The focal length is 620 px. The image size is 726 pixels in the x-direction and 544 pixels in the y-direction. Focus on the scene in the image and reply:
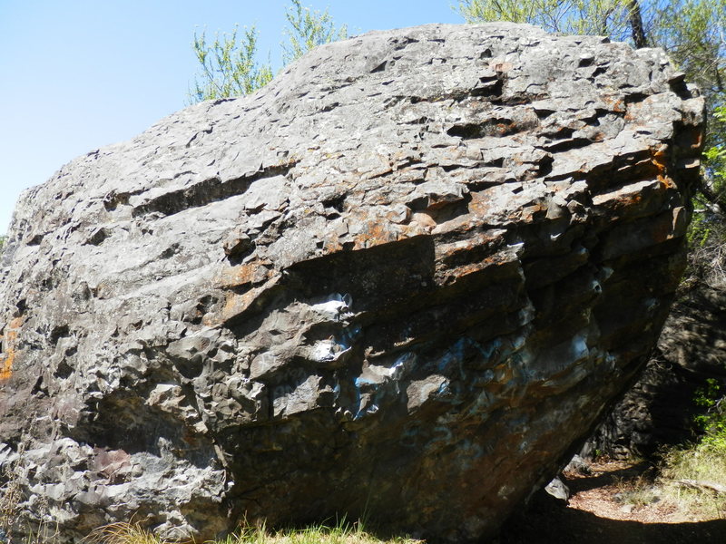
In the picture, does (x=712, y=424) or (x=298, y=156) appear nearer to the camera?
(x=298, y=156)

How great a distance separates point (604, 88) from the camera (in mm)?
4809

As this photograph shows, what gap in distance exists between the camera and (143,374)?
4.30 metres

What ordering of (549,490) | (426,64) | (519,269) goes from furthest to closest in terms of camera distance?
(549,490)
(426,64)
(519,269)

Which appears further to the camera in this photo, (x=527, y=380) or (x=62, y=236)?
(x=62, y=236)

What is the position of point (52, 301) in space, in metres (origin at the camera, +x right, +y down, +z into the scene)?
(-2.56, 0.24, 5.15)

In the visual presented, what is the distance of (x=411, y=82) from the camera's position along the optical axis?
5.04 meters

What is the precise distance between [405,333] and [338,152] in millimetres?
1389

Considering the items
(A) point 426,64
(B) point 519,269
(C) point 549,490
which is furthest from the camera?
(C) point 549,490

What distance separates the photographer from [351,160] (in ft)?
14.4

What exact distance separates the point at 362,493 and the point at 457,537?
3.33ft

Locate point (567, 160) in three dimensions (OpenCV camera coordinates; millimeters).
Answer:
(1452, -789, 4430)

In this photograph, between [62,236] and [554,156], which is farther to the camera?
[62,236]

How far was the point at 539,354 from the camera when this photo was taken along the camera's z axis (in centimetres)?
461

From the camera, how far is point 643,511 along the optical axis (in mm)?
7590

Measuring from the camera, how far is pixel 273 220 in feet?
13.9

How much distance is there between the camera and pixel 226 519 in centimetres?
427

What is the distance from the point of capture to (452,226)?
4.06 meters

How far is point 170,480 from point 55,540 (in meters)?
1.26

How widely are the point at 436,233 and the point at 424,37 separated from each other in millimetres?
2367

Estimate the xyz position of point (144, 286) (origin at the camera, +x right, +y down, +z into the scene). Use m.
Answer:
(-1.59, 0.11, 4.55)

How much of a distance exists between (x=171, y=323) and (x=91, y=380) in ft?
2.87

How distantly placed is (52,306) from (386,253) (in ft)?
9.61
